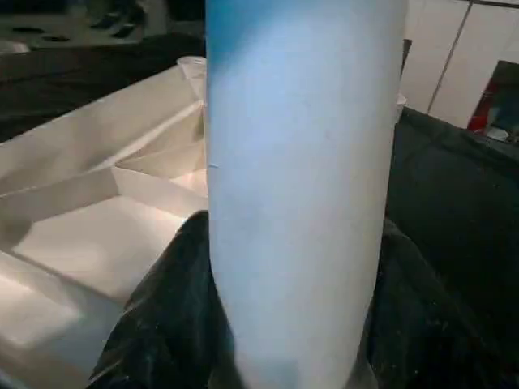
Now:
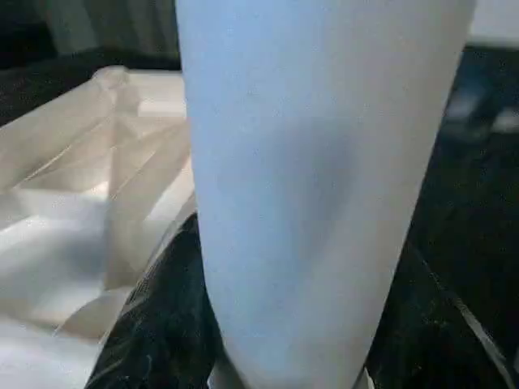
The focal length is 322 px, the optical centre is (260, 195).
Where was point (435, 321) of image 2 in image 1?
on the gripper
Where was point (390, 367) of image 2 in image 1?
on the gripper
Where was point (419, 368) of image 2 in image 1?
on the gripper
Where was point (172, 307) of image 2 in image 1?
on the gripper
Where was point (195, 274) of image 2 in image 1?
on the gripper
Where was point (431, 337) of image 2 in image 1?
on the gripper
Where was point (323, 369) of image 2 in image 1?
out of view
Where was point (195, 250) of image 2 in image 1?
on the gripper
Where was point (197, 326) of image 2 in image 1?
on the gripper
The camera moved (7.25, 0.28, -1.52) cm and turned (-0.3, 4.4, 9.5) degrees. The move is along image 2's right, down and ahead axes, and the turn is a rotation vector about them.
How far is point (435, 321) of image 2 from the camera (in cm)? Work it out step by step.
Same point in image 1: it moves with the camera, so can't triangulate
Depth by eye ≈ 6.2 cm
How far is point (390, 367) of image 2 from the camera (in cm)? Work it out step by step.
Same point in image 1: it moves with the camera, so can't triangulate
Depth by eye ≈ 7.2 cm
